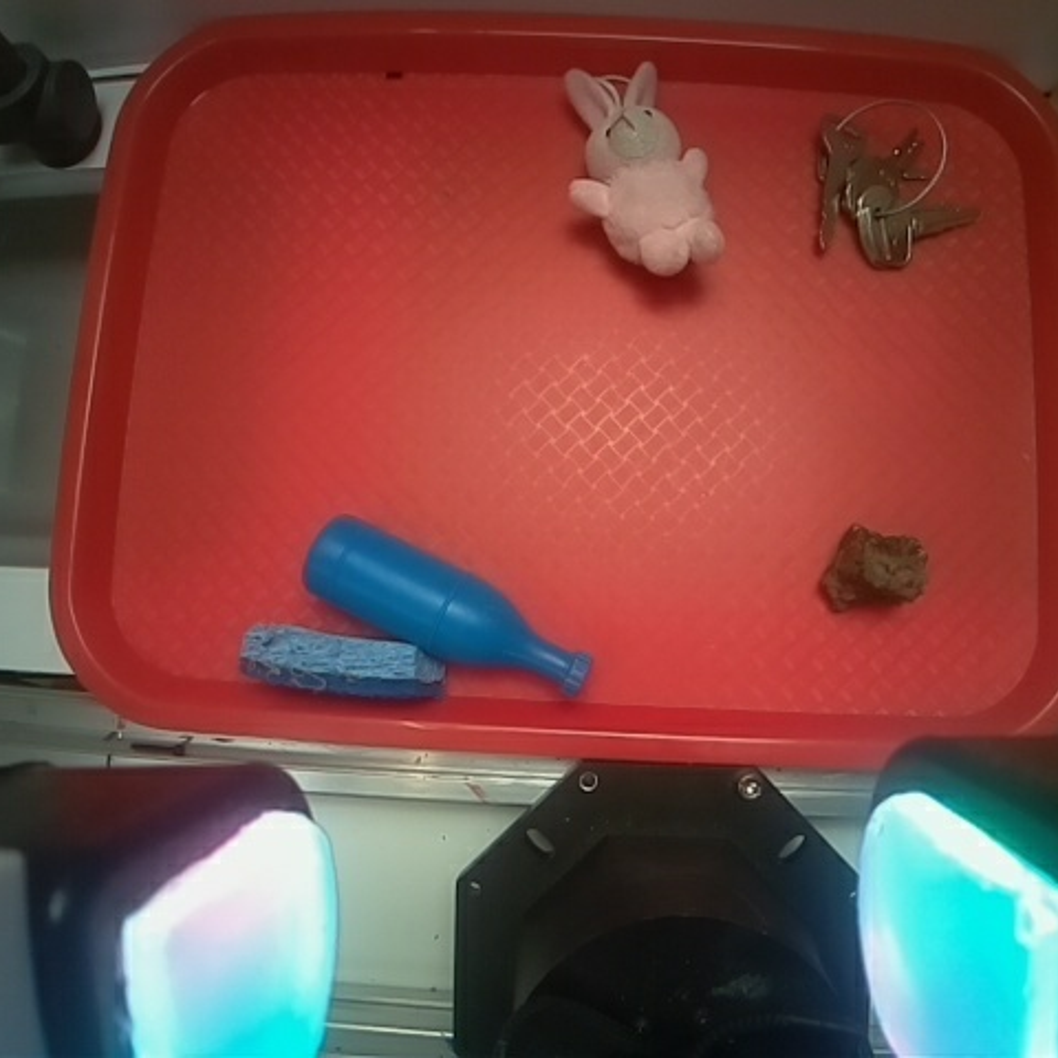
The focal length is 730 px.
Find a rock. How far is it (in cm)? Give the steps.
Position in the image: (873, 565)
Endpoints: (825, 568), (926, 568)
Span in pixels = 926 - 825 = 101 px
Real span ≈ 3.7 cm
Distance = focal length · real span / span in pixels = 730 · 3.7 / 101 = 26.7 cm
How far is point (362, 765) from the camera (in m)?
0.28
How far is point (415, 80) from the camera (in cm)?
31.4
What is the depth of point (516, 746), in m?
0.27
